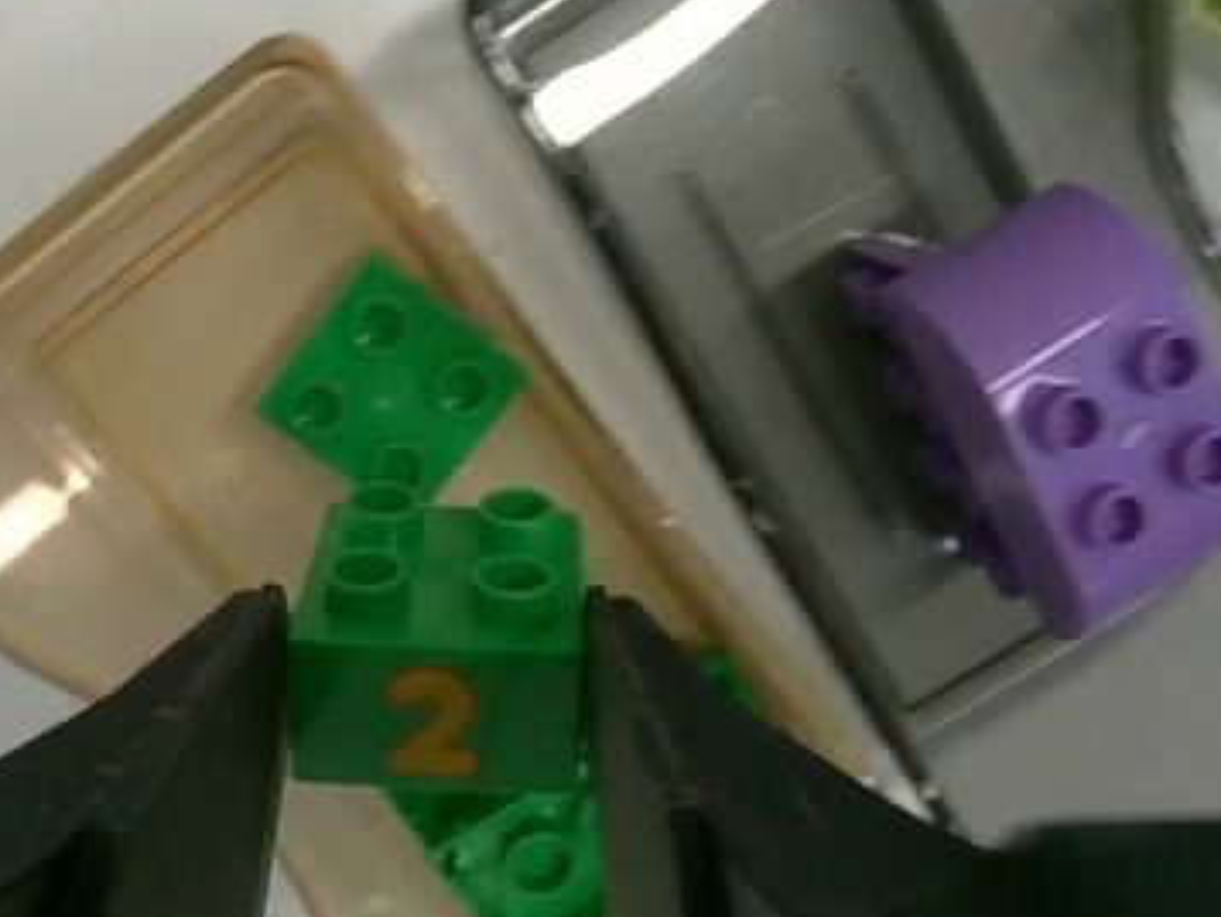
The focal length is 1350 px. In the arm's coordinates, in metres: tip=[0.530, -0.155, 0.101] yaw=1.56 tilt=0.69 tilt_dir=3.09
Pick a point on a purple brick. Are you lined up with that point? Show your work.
Purple brick: pixel (1068, 388)
Where the gripper would land, going straight down: (431, 616)
Gap right in the picture ~ 0.087 m
Gap up in the picture ~ 0.020 m
Picture right, in the arm's axes = (cos(yaw), sin(yaw)) = (cos(1.56), sin(1.56)) = (0.011, 1.000)
Picture up, in the arm's axes = (-sin(yaw), cos(yaw)) = (-1.000, 0.011)
Move = gap right * picture right + gap up * picture up = 0.087 * (0.011, 1.000) + 0.020 * (-1.000, 0.011) = (-0.019, 0.087) m
Goal = tip + move = (0.530, -0.155) + (-0.019, 0.087) = (0.511, -0.068) m
Length of the move = sqrt((-0.019)**2 + 0.087**2) = 0.089 m
Lined up (within 0.02 m)? 0.089 >= 0.02, so no
